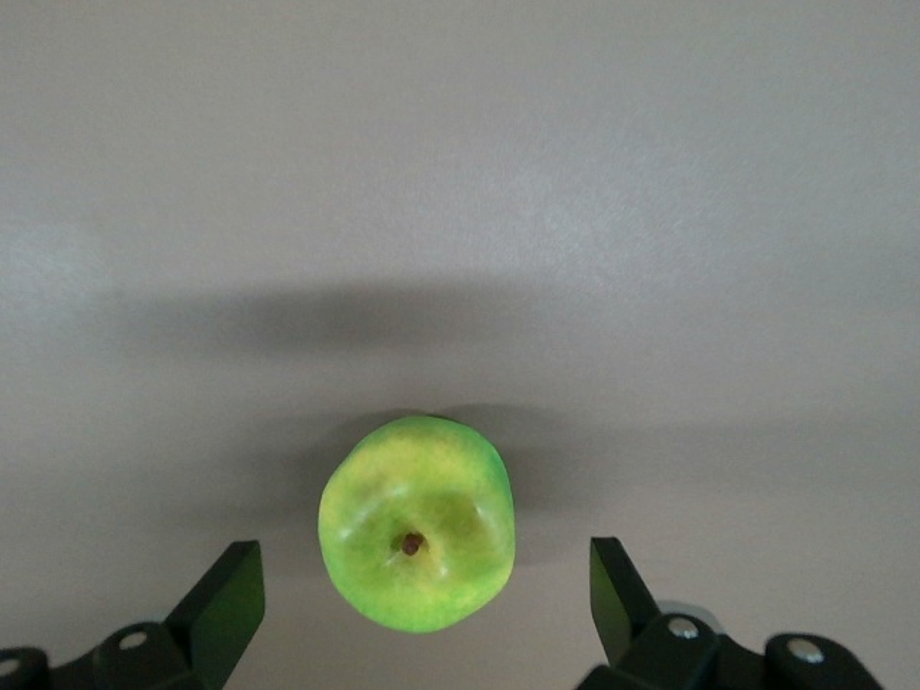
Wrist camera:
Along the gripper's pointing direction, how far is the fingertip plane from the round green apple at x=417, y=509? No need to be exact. About 4 centimetres, forward only.
